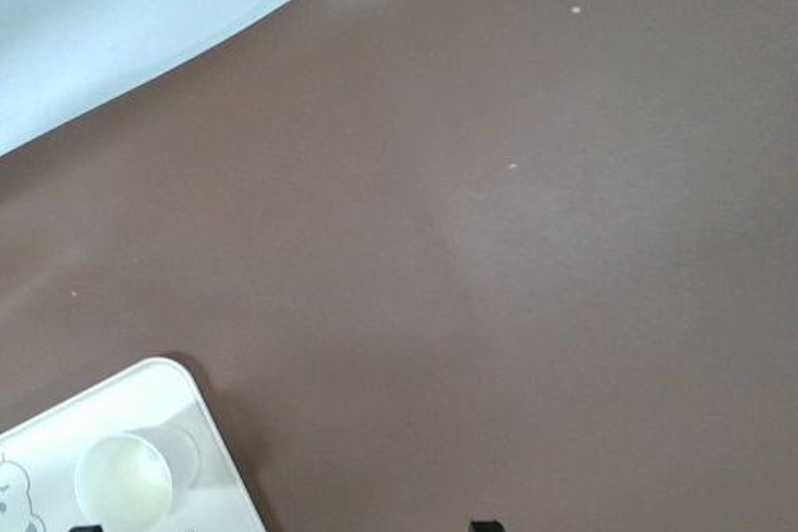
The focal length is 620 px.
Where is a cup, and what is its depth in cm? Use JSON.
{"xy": [126, 483], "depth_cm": 50.4}
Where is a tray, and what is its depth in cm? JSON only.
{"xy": [222, 507], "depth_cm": 51.6}
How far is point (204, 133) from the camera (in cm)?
51.6
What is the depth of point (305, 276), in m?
0.51
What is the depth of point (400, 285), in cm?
49.3
